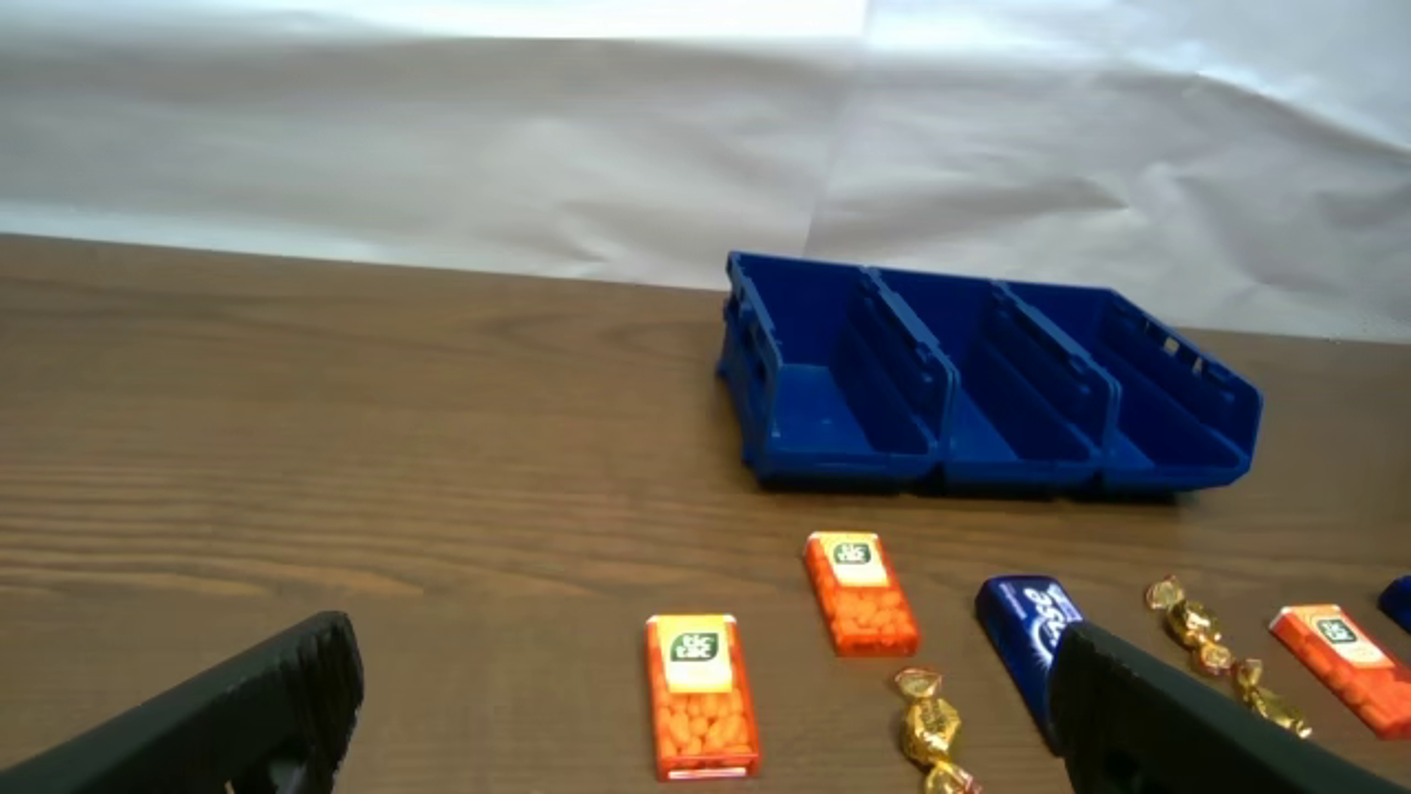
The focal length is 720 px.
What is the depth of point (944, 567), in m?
0.372
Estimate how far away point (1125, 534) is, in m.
0.409
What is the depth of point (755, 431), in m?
0.399
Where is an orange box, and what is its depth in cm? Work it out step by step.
Location: (865, 605)
Edge pixels: (839, 533), (882, 656)
Span in pixels = √((882 - 839)² + (656 - 533)²) = 130 px
Real span ≈ 6.3 cm
Distance = focal length × real span / span in pixels = 720 × 6.3 / 130 = 34.9 cm
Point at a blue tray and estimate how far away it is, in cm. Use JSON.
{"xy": [922, 382], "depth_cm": 39.5}
